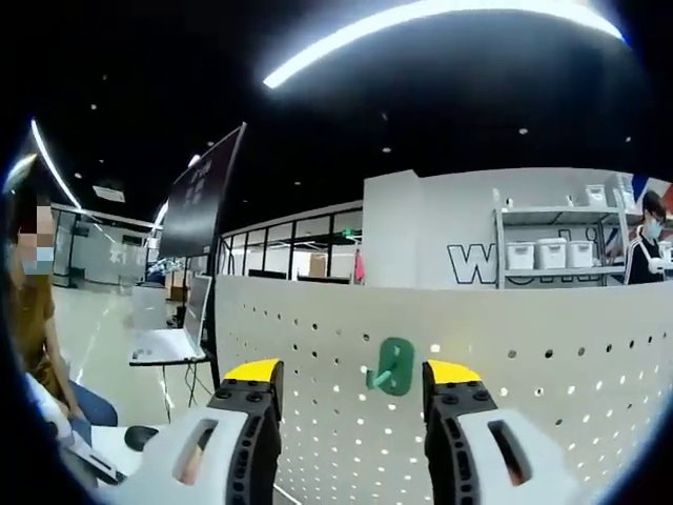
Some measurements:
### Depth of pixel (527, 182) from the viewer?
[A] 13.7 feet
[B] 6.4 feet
B

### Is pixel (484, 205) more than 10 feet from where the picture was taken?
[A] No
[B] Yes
A

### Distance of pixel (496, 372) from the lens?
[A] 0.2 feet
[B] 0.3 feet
B

